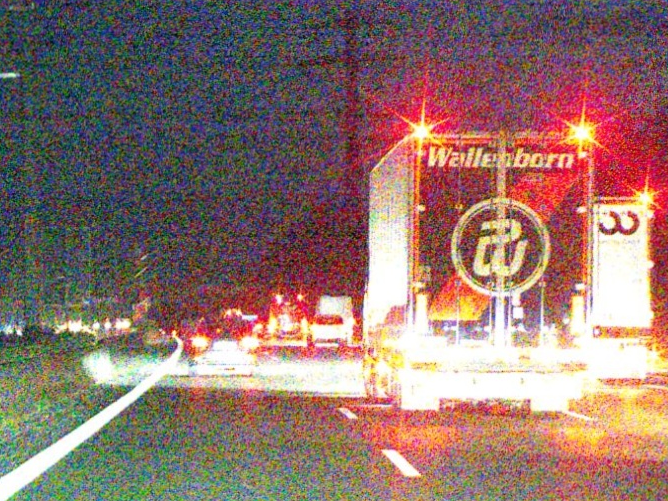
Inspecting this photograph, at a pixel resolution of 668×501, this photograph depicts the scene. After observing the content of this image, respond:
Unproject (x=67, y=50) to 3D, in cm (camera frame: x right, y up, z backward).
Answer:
(-607, 452, -7799)

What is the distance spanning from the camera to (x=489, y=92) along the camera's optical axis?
151 feet

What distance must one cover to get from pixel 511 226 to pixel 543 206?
505 mm

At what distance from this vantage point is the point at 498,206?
151 feet

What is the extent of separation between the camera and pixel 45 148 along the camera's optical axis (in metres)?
77.4

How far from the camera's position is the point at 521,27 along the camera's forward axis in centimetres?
4593

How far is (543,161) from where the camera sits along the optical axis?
151 ft

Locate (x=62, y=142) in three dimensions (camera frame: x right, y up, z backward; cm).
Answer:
(-615, 242, -7758)

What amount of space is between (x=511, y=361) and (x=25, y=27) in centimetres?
3361

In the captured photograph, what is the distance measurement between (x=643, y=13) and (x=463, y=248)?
12.8ft

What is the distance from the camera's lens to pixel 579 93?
46.1m

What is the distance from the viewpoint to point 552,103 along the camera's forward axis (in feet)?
151

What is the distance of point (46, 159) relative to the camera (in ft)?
254

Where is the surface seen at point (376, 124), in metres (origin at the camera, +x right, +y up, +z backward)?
(0.57, 1.67, -45.86)

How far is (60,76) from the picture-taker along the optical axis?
7777 centimetres

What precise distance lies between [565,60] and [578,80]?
1.16ft
